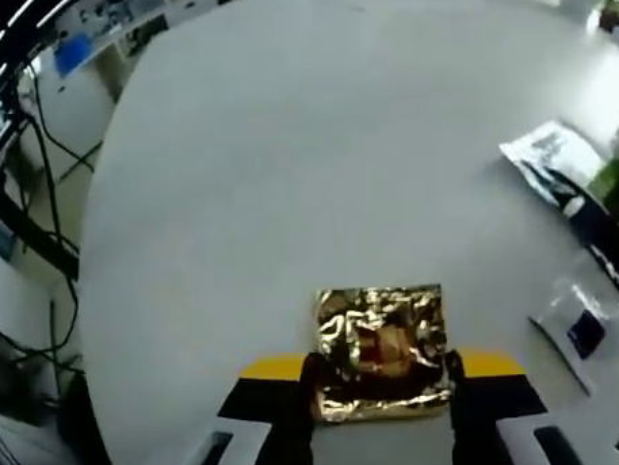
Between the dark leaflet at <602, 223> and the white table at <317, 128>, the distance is 9 in.
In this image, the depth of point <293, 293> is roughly 6 in.
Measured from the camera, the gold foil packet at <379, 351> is 5 in away.
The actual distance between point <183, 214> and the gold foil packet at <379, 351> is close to 6 in.
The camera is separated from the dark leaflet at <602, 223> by 5 in.
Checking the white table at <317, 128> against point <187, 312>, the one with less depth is point <187, 312>.
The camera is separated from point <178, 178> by 8 in.
